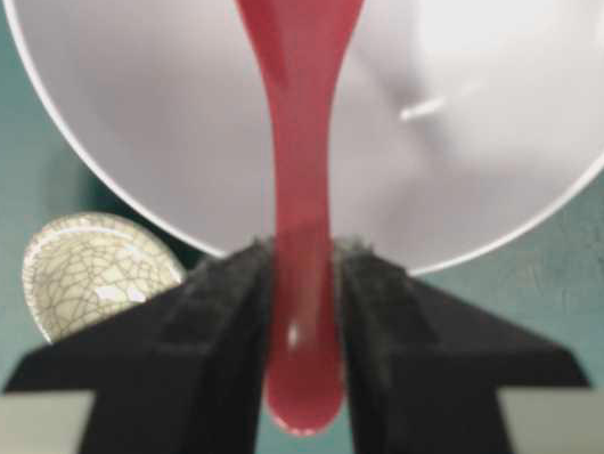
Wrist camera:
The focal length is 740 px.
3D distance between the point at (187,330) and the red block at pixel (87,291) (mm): No red block in view.
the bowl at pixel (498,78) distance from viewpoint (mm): 204
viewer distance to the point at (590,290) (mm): 274
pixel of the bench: Not in the image.
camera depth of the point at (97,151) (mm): 186
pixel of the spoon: (299,113)
